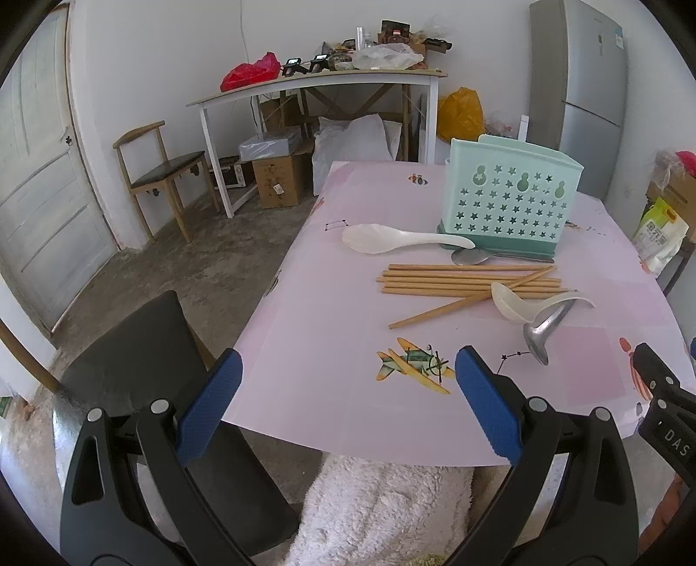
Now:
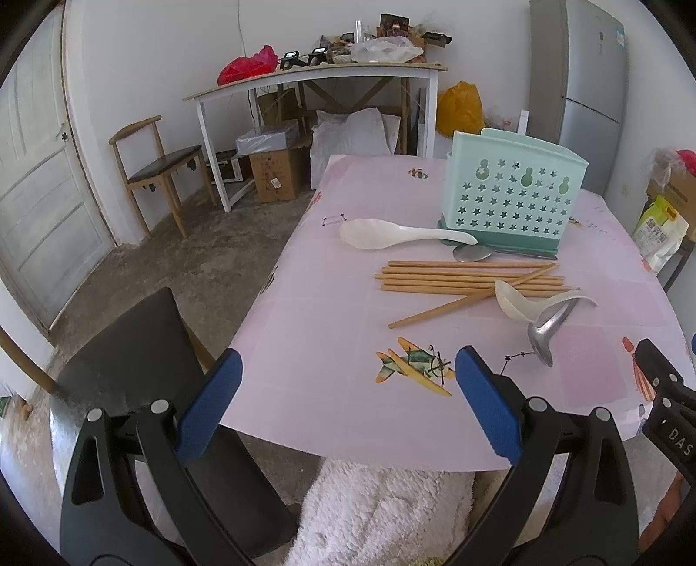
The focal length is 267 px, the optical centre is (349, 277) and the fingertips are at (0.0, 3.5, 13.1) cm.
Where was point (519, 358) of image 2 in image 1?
[515, 358]
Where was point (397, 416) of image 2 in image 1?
[397, 412]
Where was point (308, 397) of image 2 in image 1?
[311, 395]
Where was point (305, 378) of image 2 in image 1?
[308, 377]
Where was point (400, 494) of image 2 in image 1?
[400, 489]
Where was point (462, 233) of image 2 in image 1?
[460, 237]
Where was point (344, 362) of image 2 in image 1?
[346, 361]
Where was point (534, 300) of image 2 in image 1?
[531, 301]
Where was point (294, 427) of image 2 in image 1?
[298, 424]
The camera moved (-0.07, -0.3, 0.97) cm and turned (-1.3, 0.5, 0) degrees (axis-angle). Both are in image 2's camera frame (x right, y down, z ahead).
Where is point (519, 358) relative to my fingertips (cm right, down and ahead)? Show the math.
In image 1: (515, 358)
Lens distortion: too large to triangulate
Depth ≈ 19.4 cm
Right of the camera ≈ 15.1 cm
Down from the camera ≈ 7.2 cm
Offset = (right, down, depth) − fingertips = (15.1, 7.2, 19.4) − (0.0, 3.5, 13.1) = (15.1, 3.7, 6.3) cm
If I closed now, would that point be between the fingertips? no
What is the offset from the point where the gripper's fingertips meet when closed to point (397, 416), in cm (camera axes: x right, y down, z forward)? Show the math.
In image 1: (397, 412)
Lens distortion: significant, but it mostly cancels in the depth
Without the rotation = (397, 412) rotated by (1.3, -0.5, 0) degrees = (394, 404)
Parallax in y = 404 − 416 = -12 px
Pixels from centre = 404 − 277 = 127 px
Depth = (focal length × move down − pixels from centre × move ahead) / parallax = (267 × (-0.3) − 127 × 0.97) / (-12) = (-80.1 − 123.19) / (-12) = -203.29 / (-12) = 16.9 cm
Right of the camera ≈ 3.4 cm
Down from the camera ≈ 9.8 cm
Offset = (right, down, depth) − fingertips = (3.4, 9.8, 16.9) − (0.0, 3.5, 13.1) = (3.4, 6.3, 3.8) cm
If I closed now, would that point be between the fingertips? no
